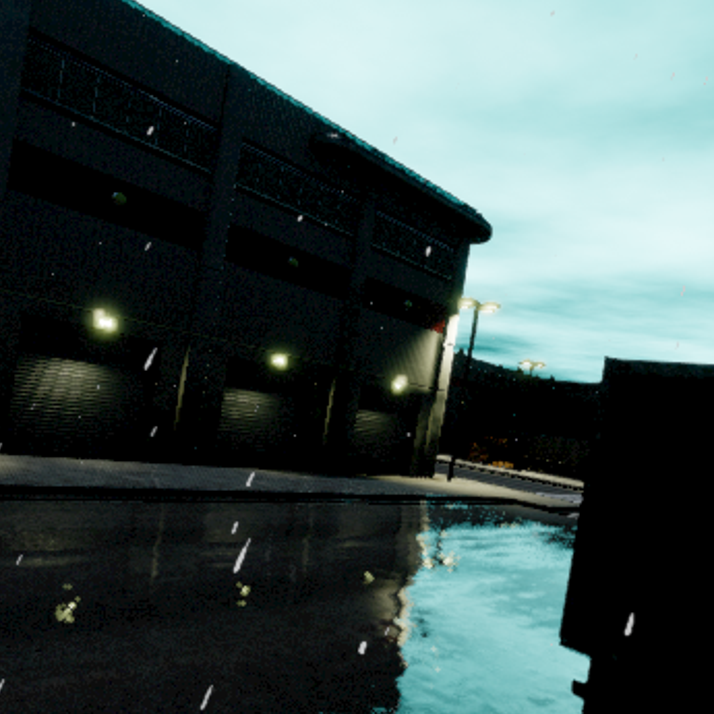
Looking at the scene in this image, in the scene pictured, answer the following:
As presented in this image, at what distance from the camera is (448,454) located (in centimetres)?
7173

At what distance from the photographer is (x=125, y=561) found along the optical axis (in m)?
10.9

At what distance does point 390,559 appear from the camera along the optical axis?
14.7 meters

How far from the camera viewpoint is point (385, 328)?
3303cm

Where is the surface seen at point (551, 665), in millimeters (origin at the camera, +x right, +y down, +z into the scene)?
(2799, 4484, 9272)

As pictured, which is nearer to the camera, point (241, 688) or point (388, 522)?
point (241, 688)

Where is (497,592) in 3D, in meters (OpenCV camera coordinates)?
(2.85, 4.86, 13.18)

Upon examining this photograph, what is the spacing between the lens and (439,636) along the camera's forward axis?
31.9 ft

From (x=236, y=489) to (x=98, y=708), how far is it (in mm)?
14143

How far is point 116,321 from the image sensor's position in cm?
2242

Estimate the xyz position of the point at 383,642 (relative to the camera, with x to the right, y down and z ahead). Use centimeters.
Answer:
(38, 409, 903)

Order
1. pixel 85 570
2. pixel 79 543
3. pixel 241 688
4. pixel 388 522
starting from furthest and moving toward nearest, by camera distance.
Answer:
pixel 388 522, pixel 79 543, pixel 85 570, pixel 241 688

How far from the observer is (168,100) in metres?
23.7

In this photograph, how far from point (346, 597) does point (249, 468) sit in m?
16.1

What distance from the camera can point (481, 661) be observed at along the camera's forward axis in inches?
352

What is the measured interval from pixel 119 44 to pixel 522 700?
73.7 ft

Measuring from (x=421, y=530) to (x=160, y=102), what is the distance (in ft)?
55.2

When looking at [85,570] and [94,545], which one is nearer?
[85,570]

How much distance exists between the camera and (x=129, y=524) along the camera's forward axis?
13.9m

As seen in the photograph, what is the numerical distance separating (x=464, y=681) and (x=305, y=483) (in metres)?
16.9

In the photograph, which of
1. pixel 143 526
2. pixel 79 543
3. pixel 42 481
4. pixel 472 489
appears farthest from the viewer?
pixel 472 489

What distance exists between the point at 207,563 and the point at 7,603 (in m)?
4.09

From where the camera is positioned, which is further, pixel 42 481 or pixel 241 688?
pixel 42 481
